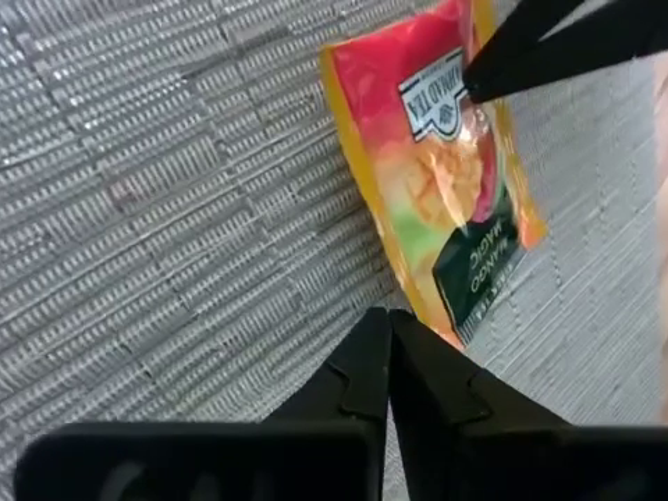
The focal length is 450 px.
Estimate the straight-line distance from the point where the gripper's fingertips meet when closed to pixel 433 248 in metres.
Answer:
0.022

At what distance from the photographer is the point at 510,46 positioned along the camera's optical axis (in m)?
0.098

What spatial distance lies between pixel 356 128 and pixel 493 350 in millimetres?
92

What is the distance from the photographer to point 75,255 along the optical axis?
77 mm

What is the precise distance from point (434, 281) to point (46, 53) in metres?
0.087

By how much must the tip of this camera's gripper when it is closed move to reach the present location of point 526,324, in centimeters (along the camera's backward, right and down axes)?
(-4.5, 5.3, 0.6)

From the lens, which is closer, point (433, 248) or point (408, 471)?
point (408, 471)

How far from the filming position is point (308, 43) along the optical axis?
0.296 ft

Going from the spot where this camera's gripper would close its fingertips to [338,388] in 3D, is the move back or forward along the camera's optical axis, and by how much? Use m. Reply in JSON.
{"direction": "back", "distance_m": 0.043}

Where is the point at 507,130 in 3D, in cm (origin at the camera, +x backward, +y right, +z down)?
(-12.3, 4.8, -3.3)

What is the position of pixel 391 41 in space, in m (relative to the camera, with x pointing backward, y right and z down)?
(-0.094, 0.012, -0.044)

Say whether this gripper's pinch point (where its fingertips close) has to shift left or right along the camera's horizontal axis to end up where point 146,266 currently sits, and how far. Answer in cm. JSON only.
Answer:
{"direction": "left", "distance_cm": 4.9}

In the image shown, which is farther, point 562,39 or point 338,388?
point 562,39

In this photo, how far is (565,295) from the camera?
164 mm

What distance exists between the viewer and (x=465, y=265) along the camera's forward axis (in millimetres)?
115

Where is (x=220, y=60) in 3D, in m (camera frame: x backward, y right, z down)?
(-0.083, -0.020, -0.034)

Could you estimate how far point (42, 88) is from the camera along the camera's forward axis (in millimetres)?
70

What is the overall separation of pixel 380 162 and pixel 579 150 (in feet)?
0.294

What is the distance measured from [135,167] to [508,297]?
11.6cm

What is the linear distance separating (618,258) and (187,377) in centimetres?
17.3

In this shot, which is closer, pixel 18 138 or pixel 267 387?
pixel 18 138

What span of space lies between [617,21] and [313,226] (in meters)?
0.072

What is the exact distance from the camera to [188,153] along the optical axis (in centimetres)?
8.3

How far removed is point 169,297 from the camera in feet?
0.286

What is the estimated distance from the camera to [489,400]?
2.46 inches
